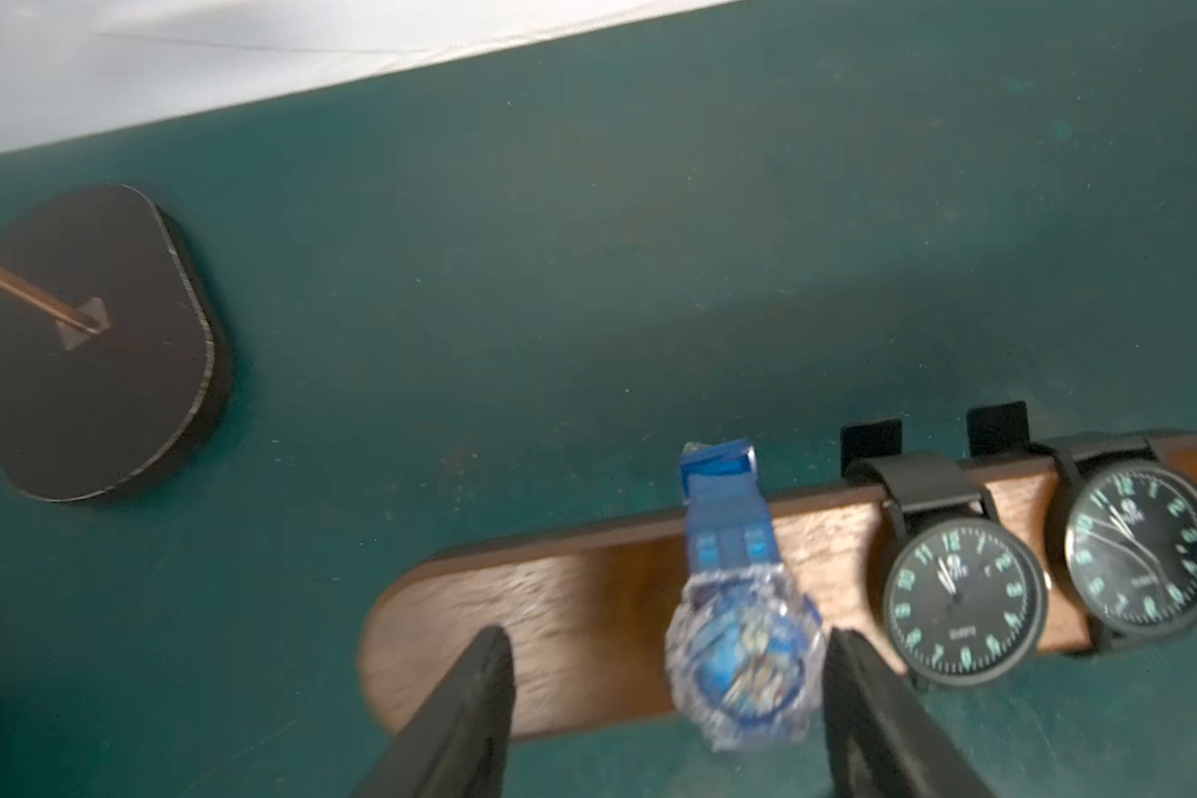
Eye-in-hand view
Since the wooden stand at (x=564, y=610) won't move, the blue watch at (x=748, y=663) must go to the left in the image to meet it.
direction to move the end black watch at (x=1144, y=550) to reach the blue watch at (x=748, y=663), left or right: left
